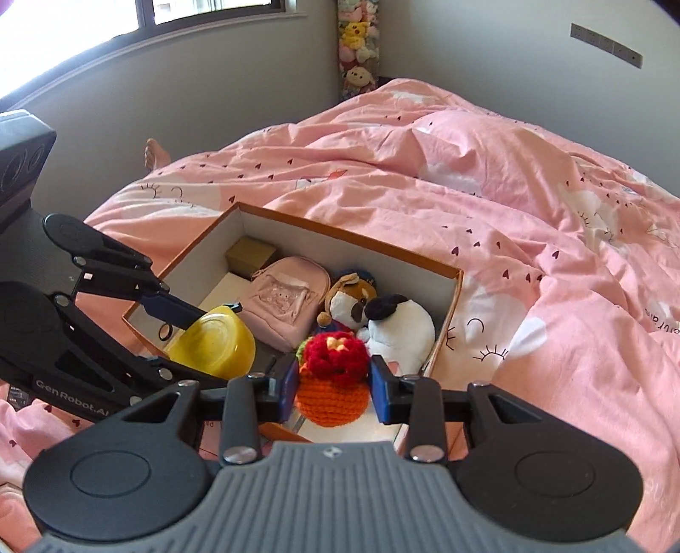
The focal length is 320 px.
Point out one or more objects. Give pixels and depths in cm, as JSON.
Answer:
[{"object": "crocheted orange toy", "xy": [334, 381], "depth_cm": 12.7}]

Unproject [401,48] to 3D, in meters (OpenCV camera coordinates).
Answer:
(0.425, -1.528, 1.595)

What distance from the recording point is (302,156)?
63.7 centimetres

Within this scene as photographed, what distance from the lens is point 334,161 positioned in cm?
63.0

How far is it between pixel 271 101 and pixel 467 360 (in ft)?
5.711

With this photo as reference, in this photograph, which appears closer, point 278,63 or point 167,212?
point 167,212

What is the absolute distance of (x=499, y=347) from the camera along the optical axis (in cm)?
36.7

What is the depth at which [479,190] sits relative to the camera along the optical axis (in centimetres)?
55.4

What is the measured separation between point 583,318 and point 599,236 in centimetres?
32.3

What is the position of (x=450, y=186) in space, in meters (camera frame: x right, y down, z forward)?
(0.232, -0.201, 0.592)

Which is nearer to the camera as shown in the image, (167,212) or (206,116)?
(167,212)

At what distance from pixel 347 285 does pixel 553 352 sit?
243mm

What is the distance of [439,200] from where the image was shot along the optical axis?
55.5 cm

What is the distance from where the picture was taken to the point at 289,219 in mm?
377

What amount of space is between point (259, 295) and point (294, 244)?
8.4cm

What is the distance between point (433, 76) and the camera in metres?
1.618

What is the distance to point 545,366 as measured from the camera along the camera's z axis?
0.273 meters

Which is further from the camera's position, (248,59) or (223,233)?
(248,59)
